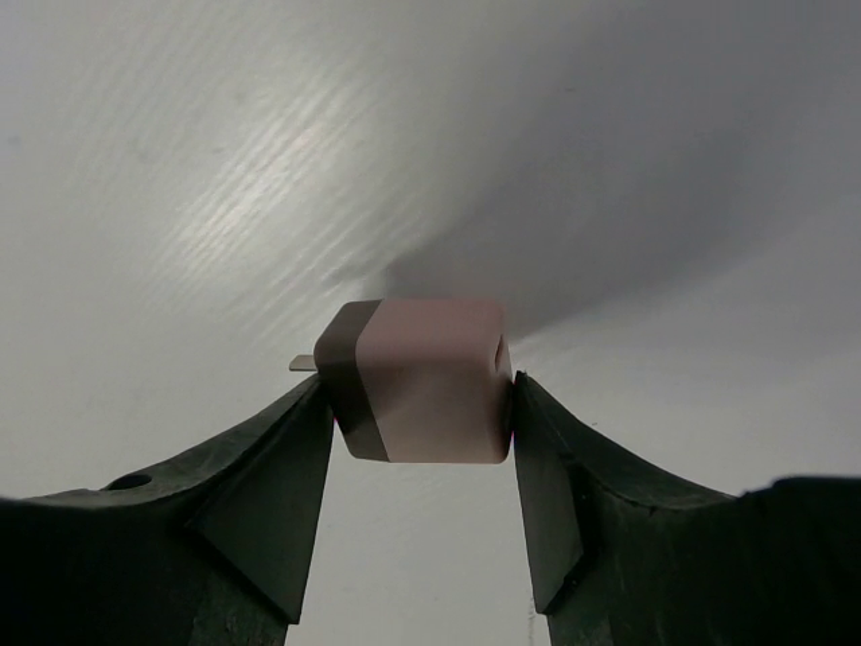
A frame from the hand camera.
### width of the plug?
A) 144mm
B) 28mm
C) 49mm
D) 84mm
C

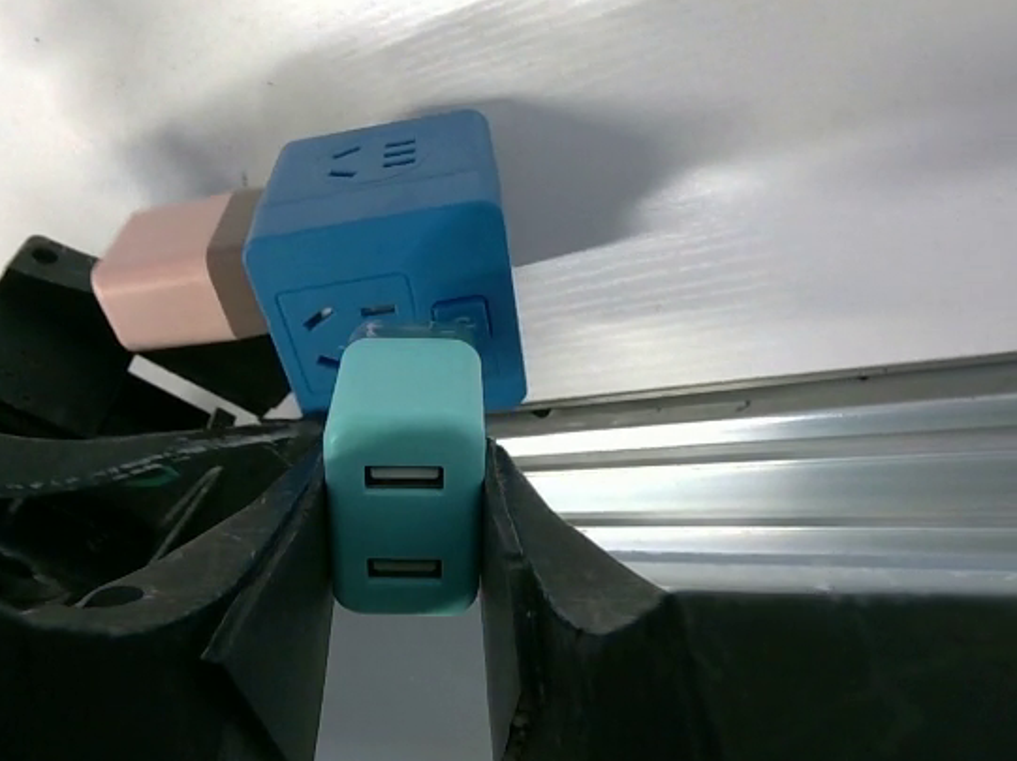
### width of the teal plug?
26mm

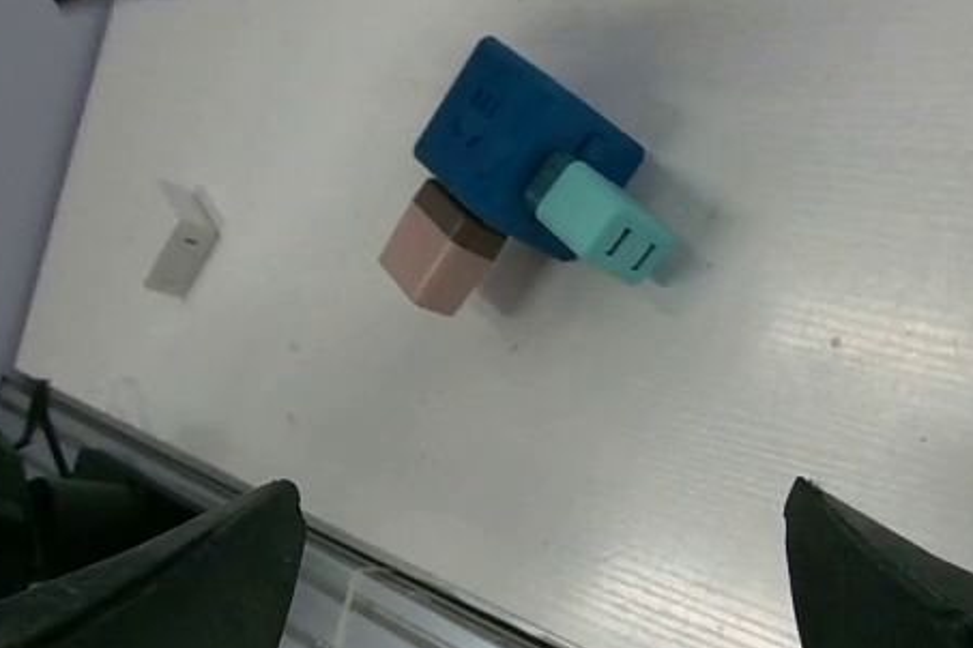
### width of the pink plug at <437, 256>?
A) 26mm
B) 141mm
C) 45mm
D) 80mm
C

